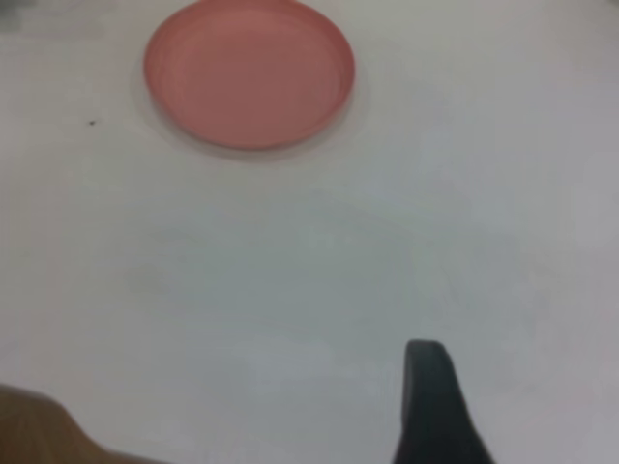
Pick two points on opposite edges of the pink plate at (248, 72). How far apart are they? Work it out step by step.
Real span ≈ 20.3 cm
Edge pixels: (145, 74), (354, 74)
Apparent span = 354 - 145 = 209 px
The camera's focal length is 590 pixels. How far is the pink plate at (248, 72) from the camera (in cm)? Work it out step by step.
Depth = focal length · real span / apparent span = 590 · 20.3 / 209 = 57.3 cm
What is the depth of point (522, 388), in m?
0.444
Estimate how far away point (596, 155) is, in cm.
56.6
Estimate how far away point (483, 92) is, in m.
0.600
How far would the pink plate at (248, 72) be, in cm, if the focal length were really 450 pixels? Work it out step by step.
Depth = focal length · real span / apparent span = 450 · 20.3 / 209 = 43.7 cm
